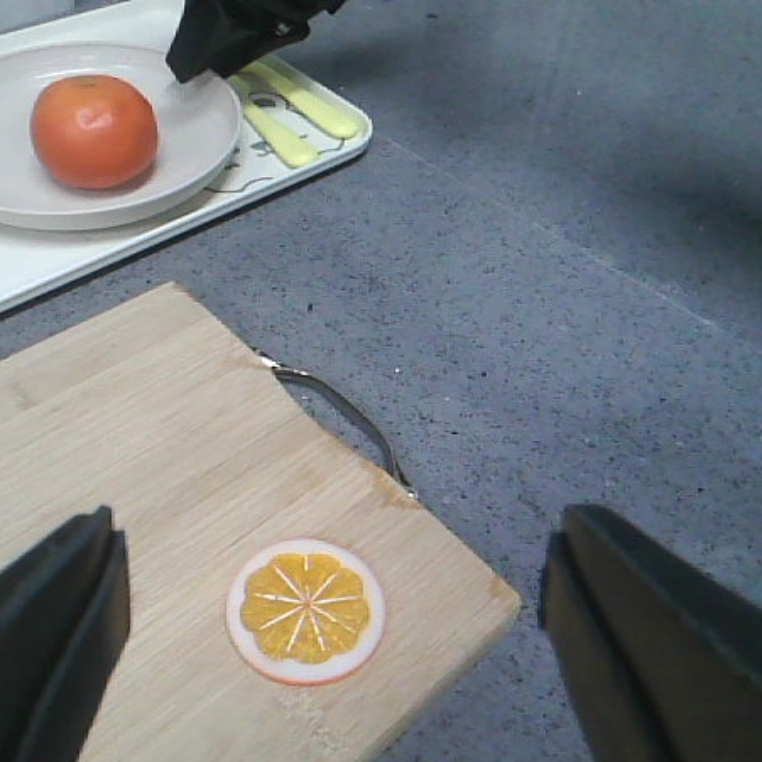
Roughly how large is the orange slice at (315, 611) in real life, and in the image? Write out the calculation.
Actual span ≈ 5.8 cm
Endpoints: (227, 611), (384, 611)
Span in the image = 384 − 227 = 157 px
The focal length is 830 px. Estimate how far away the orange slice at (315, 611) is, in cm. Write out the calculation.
Depth = focal length × actual span / span in the image = 830 × 5.8 / 157 = 30.7 cm
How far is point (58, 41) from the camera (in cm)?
63.6
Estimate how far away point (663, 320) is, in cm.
45.4
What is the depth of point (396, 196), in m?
0.525
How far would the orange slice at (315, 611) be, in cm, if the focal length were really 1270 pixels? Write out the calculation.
Depth = focal length × actual span / span in the image = 1270 × 5.8 / 157 = 46.9 cm
